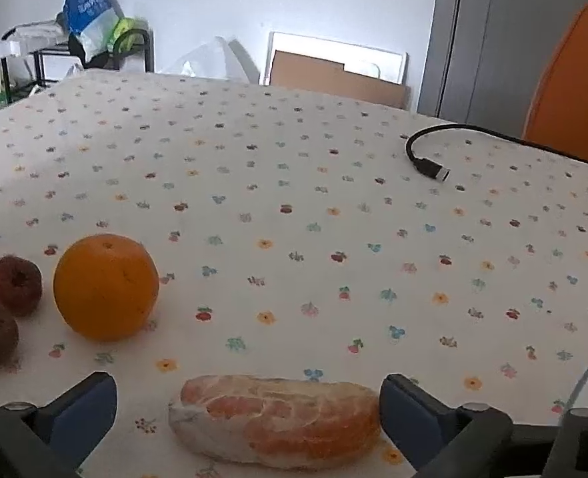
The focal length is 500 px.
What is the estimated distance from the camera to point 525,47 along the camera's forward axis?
52.83 inches

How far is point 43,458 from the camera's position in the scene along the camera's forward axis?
0.07m

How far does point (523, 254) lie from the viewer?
0.26 metres

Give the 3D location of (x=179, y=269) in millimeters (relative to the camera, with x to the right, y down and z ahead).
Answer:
(-53, 14, 225)

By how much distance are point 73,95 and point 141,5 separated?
1488mm

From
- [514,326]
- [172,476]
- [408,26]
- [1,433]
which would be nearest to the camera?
[1,433]

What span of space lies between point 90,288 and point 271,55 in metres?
1.56

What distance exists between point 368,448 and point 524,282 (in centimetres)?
13.6

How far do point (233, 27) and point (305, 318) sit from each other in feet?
5.30

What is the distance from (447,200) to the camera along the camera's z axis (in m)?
0.30

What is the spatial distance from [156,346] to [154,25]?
5.820ft

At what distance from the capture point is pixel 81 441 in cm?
10.0

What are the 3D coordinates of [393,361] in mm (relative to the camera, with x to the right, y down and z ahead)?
(40, 48, 190)

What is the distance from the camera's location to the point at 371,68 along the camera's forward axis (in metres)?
1.54

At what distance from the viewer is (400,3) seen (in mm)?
1416

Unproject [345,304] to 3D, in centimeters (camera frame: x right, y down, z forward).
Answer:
(2.3, 2.8, 21.5)

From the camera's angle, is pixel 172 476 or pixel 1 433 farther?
pixel 172 476

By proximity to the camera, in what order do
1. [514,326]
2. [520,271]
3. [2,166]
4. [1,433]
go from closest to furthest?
1. [1,433]
2. [514,326]
3. [520,271]
4. [2,166]

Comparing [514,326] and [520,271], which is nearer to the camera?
[514,326]

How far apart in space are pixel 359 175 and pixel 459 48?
132.4 centimetres

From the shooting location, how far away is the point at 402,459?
0.15m

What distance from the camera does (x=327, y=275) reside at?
23.1 cm

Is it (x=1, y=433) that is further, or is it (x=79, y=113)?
(x=79, y=113)
